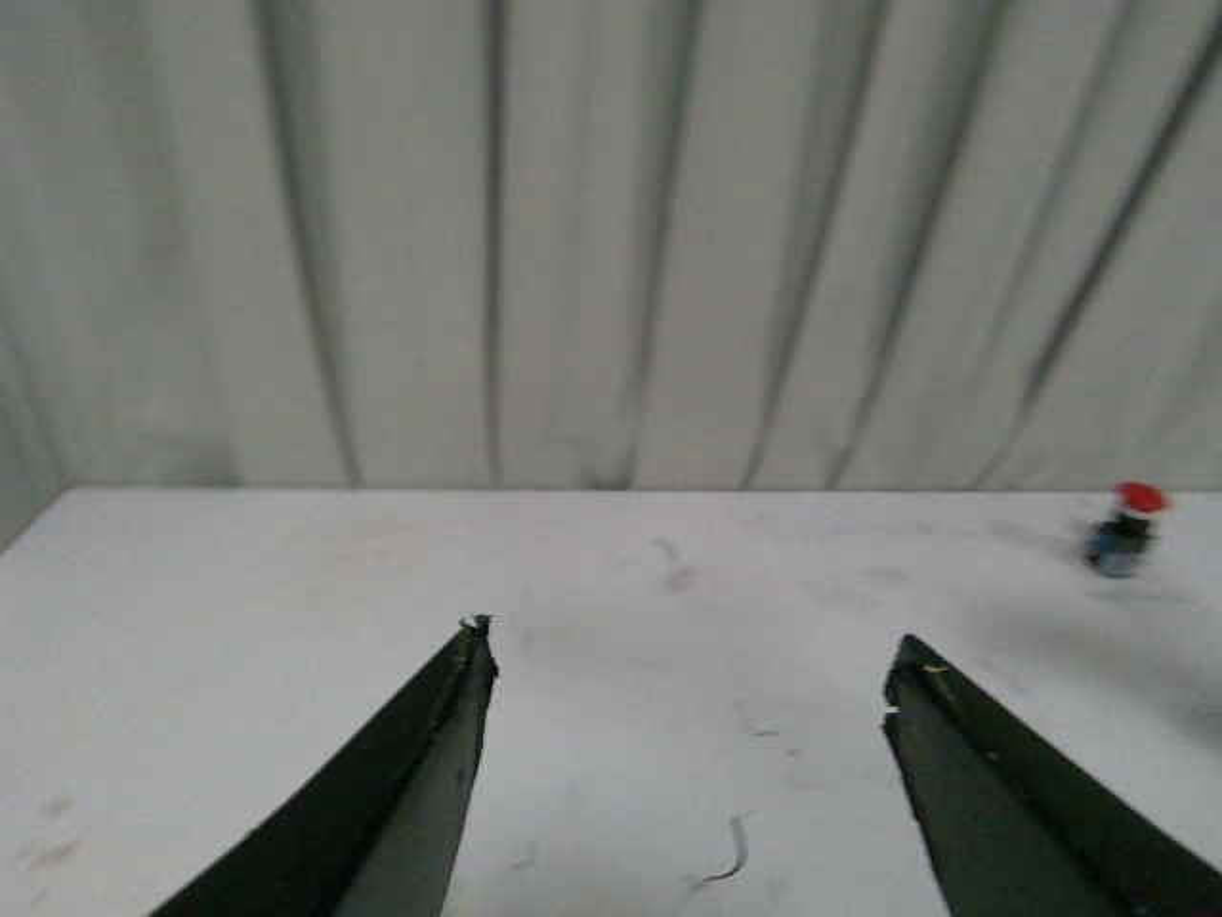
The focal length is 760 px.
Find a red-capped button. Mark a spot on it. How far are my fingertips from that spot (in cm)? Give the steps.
Where the fingertips would meet: at (679, 629), depth ≈ 10.2 cm
Red-capped button: at (1127, 528), depth ≈ 61.8 cm
Ahead = object depth − fingertip depth = 61.8 − 10.2 = 51.6 cm
Right of the fingertips ≈ 41.3 cm
Down from the fingertips ≈ 2.7 cm
Total distance = √(ahead² + right² + down²) = √(51.6² + 41.3² + 2.7²) = 66.1 cm
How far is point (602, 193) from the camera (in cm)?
52.6
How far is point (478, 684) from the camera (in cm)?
9.3
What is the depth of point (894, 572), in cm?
63.4
